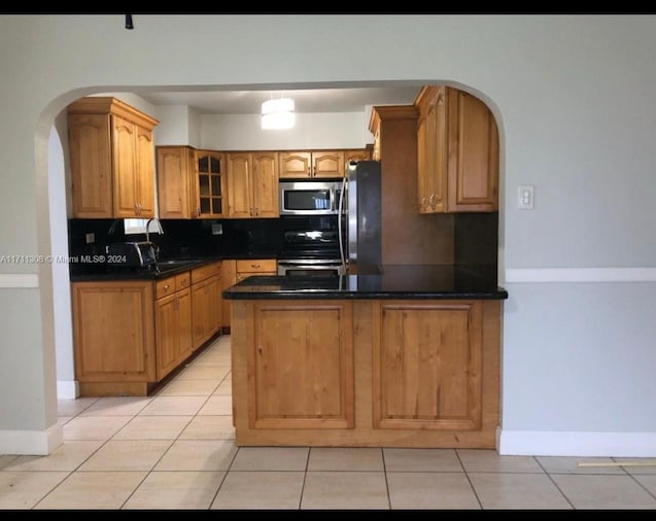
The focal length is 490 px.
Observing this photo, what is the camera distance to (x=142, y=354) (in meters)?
3.51

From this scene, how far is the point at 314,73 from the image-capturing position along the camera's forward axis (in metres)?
2.41

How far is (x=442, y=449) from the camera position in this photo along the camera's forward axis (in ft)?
8.44

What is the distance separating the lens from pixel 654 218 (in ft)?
7.86

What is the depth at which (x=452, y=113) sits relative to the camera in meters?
2.69

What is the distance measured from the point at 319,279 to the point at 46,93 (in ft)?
5.64

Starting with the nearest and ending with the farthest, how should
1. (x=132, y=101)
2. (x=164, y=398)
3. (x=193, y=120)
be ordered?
(x=164, y=398)
(x=132, y=101)
(x=193, y=120)

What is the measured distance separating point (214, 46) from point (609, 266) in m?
2.22

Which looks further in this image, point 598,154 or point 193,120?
point 193,120

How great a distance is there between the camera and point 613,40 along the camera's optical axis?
236 centimetres

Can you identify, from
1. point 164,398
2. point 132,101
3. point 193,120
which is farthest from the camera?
point 193,120

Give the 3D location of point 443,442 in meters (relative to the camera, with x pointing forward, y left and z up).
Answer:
(2.58, -0.61, -0.95)

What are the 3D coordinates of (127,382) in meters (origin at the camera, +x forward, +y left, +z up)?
(3.53, 1.44, -0.88)

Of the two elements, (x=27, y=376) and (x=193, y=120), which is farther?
(x=193, y=120)

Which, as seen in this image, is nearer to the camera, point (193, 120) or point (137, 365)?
point (137, 365)

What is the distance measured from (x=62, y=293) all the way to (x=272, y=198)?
101 inches

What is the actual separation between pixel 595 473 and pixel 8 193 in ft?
10.4

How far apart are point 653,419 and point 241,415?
2101mm

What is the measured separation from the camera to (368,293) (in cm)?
244

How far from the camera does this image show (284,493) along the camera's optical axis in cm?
215

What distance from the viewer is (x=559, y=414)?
249cm

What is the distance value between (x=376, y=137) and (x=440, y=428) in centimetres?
274

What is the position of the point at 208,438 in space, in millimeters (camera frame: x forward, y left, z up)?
(2766, 672, -1000)
